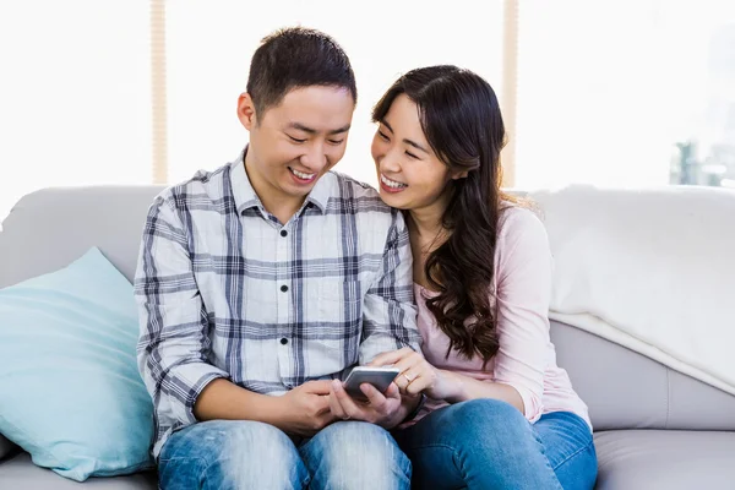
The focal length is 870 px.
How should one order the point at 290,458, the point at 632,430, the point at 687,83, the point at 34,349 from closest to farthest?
1. the point at 290,458
2. the point at 34,349
3. the point at 632,430
4. the point at 687,83

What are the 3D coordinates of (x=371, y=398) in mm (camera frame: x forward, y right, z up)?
(1387, 7, -245)

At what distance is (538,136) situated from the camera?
348cm

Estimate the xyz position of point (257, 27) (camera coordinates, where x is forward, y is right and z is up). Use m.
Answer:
(3.48, -0.44, 0.87)

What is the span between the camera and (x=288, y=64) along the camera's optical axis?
1.47 m

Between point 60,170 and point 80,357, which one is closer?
point 80,357

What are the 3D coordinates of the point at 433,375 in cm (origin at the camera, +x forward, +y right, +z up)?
(147, 11, -22)

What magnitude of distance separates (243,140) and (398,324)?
6.81ft

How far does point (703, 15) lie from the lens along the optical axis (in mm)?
3426

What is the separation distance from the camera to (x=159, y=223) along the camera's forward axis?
1.54 m

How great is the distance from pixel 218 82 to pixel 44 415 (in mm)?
2262

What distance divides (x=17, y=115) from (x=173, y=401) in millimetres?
2553

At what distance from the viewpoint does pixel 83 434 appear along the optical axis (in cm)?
144

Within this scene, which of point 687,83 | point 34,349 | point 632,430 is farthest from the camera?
point 687,83

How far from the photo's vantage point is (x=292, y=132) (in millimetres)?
1463

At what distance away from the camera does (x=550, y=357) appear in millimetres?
1756

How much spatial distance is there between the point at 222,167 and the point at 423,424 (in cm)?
60

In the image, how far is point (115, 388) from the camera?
5.12 ft

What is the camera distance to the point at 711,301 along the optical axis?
187 centimetres

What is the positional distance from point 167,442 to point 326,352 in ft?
1.09

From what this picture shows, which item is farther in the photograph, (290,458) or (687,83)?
(687,83)

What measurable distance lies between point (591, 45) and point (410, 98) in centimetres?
208

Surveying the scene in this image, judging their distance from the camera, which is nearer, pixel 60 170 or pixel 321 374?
pixel 321 374
